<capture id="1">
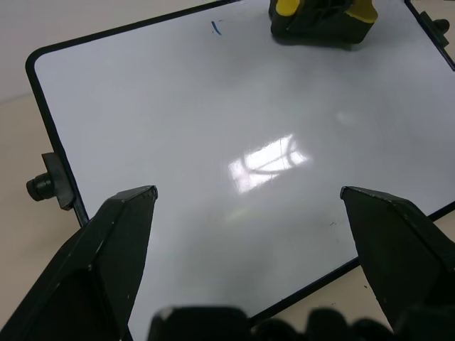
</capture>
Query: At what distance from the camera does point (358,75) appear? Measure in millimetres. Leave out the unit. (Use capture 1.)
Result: 197
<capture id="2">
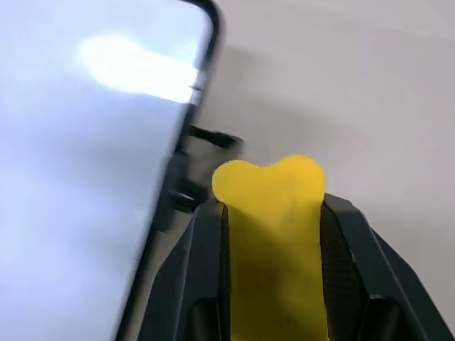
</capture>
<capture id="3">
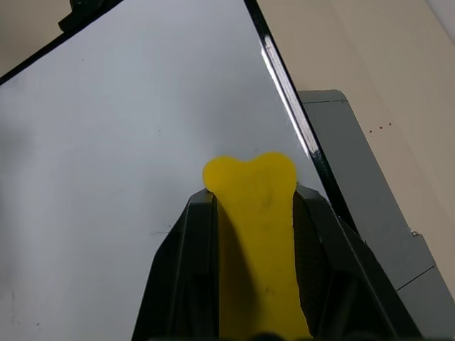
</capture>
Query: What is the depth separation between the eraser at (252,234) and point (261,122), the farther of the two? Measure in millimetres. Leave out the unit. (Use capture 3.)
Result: 28
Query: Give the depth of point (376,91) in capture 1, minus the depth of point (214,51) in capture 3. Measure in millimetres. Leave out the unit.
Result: 69
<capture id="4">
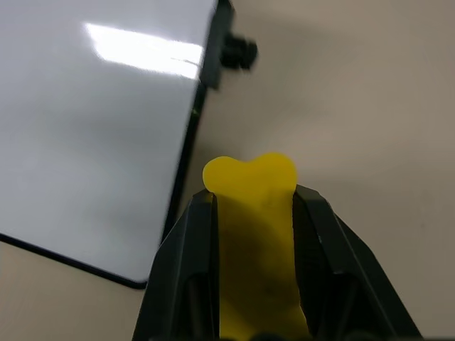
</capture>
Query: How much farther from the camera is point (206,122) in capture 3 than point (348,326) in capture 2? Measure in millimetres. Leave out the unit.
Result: 57
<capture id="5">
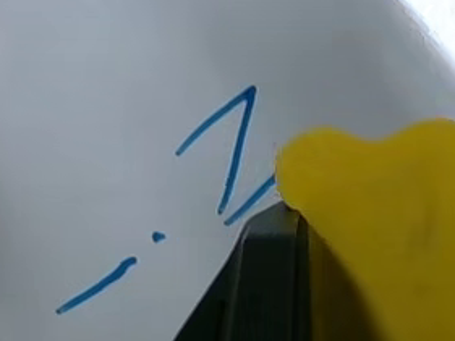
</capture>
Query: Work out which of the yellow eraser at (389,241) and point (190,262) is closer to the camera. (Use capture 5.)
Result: yellow eraser at (389,241)
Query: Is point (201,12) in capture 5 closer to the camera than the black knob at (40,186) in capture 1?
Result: nope
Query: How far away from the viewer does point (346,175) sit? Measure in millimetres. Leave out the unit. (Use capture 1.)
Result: 173
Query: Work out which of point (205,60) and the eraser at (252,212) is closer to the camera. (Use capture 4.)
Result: eraser at (252,212)
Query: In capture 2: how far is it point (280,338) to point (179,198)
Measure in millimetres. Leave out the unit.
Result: 68
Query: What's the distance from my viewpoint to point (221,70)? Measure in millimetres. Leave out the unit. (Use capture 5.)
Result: 179
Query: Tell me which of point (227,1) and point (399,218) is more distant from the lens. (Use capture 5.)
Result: point (227,1)
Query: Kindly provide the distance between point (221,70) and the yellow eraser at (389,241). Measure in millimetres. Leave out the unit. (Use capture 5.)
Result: 103
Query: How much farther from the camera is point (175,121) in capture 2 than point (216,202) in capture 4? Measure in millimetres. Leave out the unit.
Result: 47
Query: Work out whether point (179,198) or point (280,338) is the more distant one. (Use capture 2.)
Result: point (179,198)
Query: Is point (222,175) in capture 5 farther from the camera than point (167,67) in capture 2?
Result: yep
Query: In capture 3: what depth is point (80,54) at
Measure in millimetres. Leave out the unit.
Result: 149
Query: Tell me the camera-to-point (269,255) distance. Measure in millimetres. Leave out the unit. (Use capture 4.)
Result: 90
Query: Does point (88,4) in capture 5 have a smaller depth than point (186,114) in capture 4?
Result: nope
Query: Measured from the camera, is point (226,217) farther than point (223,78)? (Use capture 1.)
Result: nope
